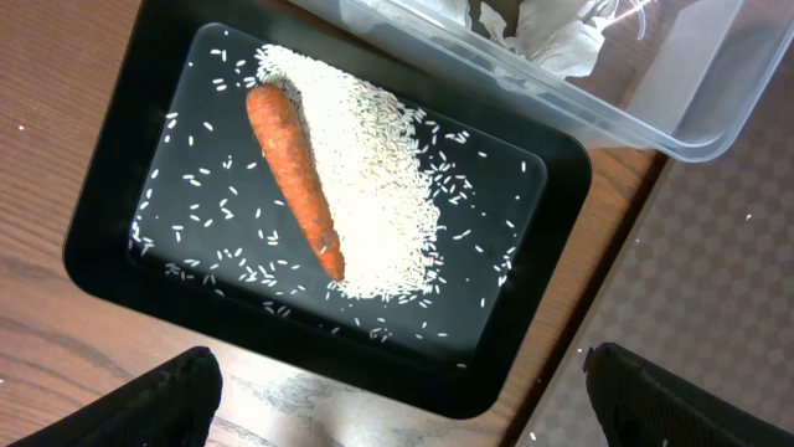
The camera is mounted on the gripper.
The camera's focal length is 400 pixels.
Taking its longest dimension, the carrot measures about 0.128 m.
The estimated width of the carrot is 0.024 m.
